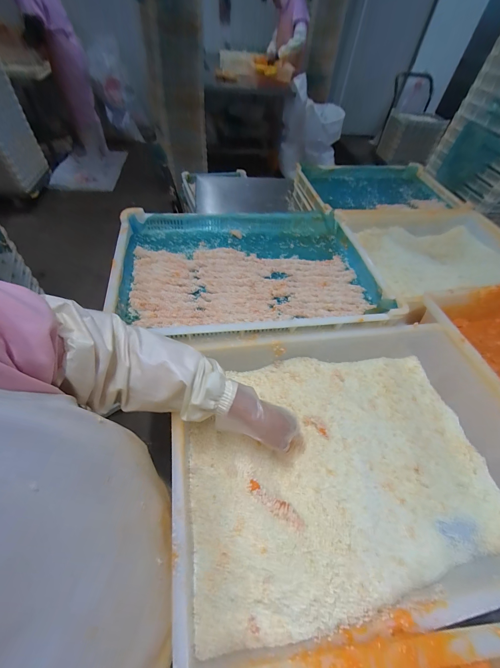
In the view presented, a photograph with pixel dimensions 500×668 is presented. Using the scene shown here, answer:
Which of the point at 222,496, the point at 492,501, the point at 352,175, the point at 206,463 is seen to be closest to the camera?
the point at 222,496

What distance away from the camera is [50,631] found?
151mm

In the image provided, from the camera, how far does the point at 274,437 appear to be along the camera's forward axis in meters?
0.411

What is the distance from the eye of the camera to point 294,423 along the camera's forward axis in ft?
1.411

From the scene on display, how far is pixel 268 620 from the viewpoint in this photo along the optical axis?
11.98 inches

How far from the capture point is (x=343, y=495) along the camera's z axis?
0.428 meters

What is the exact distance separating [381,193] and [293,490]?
122.0cm

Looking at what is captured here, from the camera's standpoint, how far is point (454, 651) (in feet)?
0.893

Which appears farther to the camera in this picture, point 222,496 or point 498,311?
point 498,311

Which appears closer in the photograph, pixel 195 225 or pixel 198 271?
pixel 198 271

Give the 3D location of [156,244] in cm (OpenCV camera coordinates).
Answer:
(-23.9, -22.9, 68.1)

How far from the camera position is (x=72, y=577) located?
0.578 ft

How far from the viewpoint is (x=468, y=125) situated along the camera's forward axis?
1.595 metres

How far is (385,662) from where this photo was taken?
0.855ft

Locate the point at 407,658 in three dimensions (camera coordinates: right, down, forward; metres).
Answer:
(0.158, 0.325, 0.267)

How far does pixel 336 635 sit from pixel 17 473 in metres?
0.359

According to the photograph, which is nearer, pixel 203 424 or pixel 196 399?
pixel 196 399

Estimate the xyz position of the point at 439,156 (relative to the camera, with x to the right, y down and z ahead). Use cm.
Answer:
(128.5, -120.1, 180.5)

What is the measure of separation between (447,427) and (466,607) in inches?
12.48

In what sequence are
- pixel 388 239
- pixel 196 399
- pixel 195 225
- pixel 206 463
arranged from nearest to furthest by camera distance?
pixel 196 399
pixel 206 463
pixel 195 225
pixel 388 239

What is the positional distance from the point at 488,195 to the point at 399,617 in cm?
200.1

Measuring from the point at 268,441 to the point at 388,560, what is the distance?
23.7cm

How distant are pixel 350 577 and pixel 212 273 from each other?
570mm
